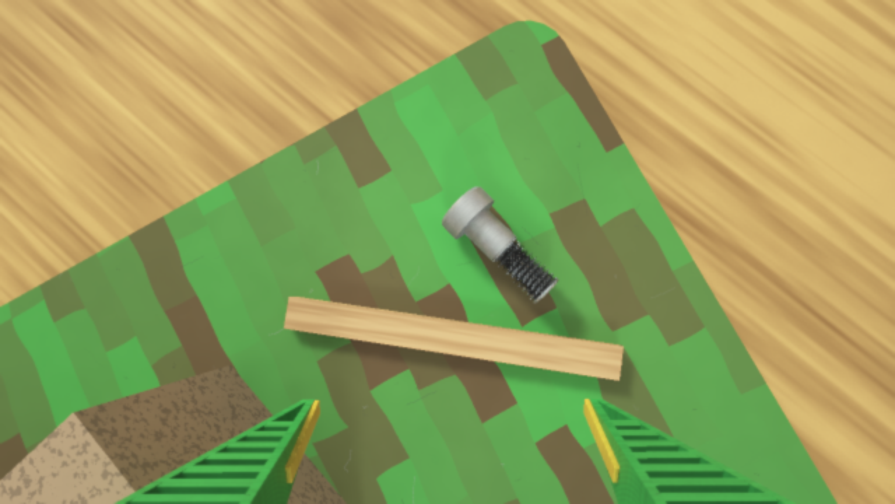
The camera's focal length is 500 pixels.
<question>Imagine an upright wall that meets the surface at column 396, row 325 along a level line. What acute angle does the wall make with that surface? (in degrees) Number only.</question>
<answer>90</answer>
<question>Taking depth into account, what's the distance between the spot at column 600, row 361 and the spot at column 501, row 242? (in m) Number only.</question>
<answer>0.052</answer>
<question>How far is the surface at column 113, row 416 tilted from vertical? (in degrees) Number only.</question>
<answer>0</answer>
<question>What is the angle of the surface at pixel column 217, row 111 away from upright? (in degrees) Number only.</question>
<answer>90</answer>
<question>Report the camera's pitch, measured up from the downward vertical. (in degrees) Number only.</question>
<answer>6</answer>
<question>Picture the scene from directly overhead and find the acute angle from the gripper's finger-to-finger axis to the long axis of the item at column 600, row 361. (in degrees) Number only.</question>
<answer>8</answer>
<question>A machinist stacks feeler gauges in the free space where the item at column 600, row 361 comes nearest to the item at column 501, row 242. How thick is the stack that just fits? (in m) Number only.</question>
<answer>0.011</answer>
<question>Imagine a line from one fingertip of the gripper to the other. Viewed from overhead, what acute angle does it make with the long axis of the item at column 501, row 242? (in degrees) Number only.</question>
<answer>46</answer>
